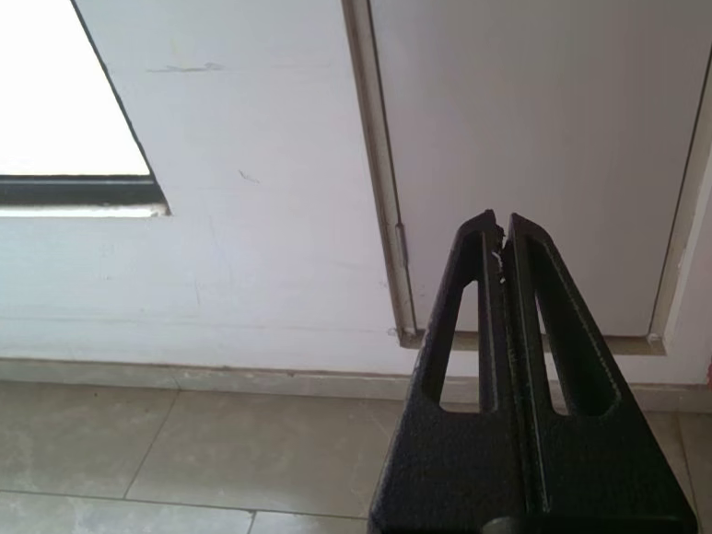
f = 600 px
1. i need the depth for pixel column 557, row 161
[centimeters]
99.3
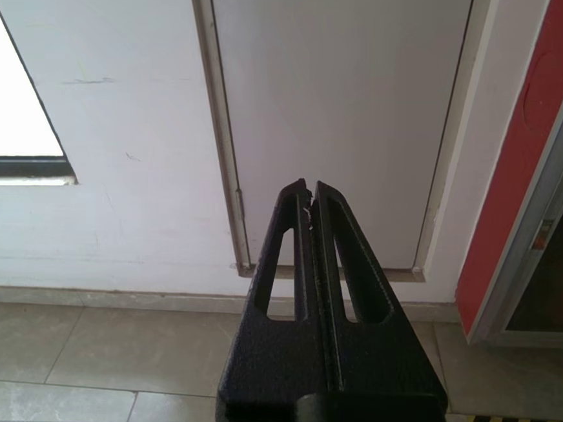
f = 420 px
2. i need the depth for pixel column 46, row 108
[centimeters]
101.2
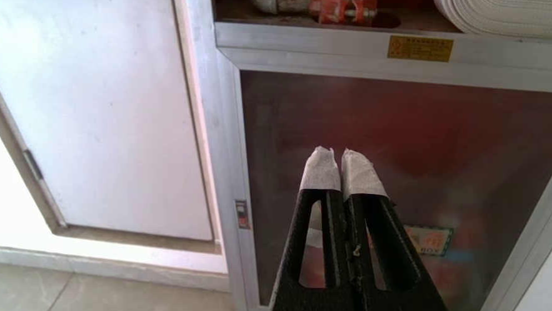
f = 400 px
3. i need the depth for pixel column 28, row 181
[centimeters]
125.3
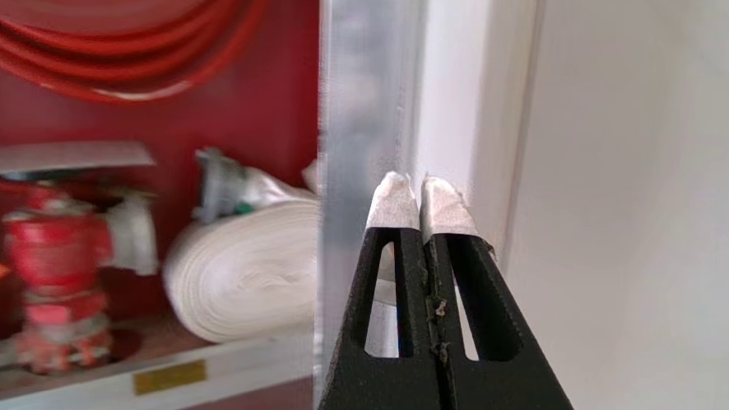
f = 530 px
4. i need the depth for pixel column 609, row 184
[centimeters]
54.4
